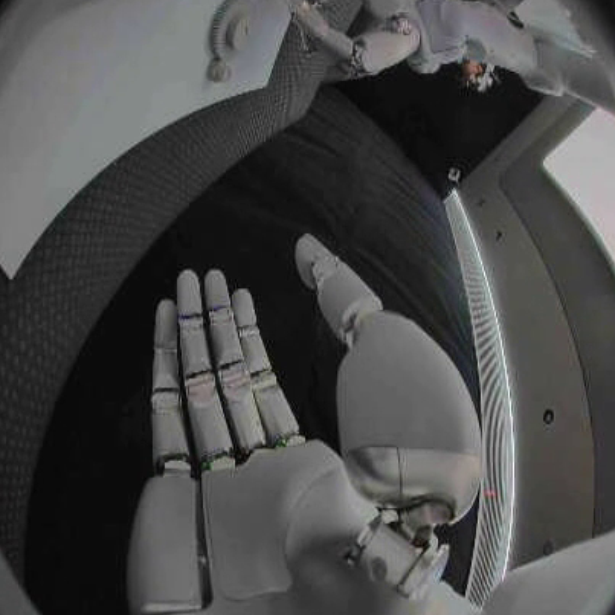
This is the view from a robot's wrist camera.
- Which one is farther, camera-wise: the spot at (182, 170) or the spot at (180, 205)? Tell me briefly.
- The spot at (180, 205) is deeper.
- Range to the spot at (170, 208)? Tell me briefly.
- 239 mm from the camera.
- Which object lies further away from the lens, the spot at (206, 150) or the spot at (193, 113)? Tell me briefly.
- It would be the spot at (206, 150).
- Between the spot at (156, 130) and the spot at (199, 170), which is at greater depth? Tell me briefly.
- The spot at (199, 170), it's more distant.
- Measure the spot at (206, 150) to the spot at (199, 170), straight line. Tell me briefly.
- Approximately 27 mm.
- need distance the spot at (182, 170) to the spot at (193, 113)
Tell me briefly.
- Roughly 67 mm in a straight line.
